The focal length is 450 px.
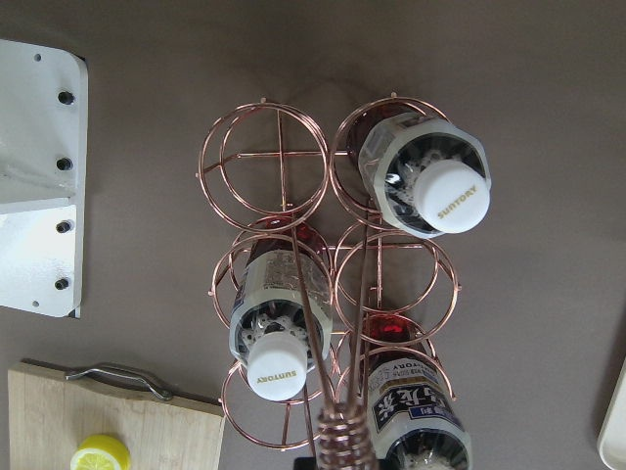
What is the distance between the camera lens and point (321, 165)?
0.408m

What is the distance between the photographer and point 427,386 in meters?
0.328

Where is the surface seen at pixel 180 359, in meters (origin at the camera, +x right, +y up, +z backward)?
(-0.138, -0.126, -0.471)

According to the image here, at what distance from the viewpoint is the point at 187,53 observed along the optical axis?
0.391 metres

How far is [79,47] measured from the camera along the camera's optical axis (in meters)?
0.396

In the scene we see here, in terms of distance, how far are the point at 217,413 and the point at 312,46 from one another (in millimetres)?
364

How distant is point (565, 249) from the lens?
41.2cm

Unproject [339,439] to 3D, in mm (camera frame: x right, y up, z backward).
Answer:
(10, -78, -176)

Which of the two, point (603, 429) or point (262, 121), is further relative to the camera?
point (603, 429)

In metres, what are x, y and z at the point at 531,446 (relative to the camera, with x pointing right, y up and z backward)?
(0.226, -0.215, -0.469)

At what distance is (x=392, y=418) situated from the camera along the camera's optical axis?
11.88 inches

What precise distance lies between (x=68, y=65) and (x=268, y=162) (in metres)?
0.188

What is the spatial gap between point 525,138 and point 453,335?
193 mm

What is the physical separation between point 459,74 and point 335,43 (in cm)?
10.6

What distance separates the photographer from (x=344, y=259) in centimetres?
42.6

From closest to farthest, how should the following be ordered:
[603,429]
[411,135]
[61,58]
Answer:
[411,135] → [61,58] → [603,429]

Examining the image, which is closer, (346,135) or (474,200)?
(474,200)

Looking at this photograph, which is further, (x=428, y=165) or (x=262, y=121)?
(x=262, y=121)

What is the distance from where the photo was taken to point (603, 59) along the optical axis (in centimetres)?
36.9

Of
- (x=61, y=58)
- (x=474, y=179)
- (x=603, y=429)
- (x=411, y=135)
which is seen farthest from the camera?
(x=603, y=429)

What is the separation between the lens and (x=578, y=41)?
36.7 centimetres

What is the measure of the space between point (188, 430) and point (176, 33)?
1.247 ft

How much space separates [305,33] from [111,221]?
0.820ft
